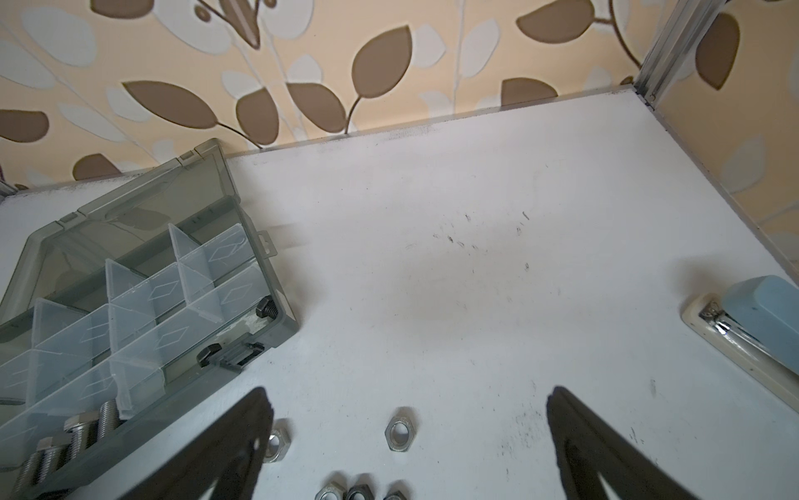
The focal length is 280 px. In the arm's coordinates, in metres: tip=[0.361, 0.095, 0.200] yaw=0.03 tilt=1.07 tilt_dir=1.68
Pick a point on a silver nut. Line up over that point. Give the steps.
Silver nut: at (401, 428)
Spot straight below the gripper: (437, 434)
Error right in the picture ≈ -0.032 m
Error up in the picture ≈ 0.003 m
Picture right, in the arm's axes = (cos(yaw), sin(yaw)) = (cos(0.03), sin(0.03)) = (1.000, 0.030)
Picture up, in the arm's axes = (-sin(yaw), cos(yaw)) = (-0.030, 1.000)
Move = error right * picture right + error up * picture up = -0.032 * (1.000, 0.030) + 0.003 * (-0.030, 1.000) = (-0.032, 0.002) m
Target = tip + move = (0.361, 0.095) + (-0.032, 0.002) = (0.329, 0.097) m
Length of the move = sqrt((-0.032)^2 + 0.002^2) = 0.032 m
Lined up to begin with (within 0.02 m)? 0.032 >= 0.02, so no
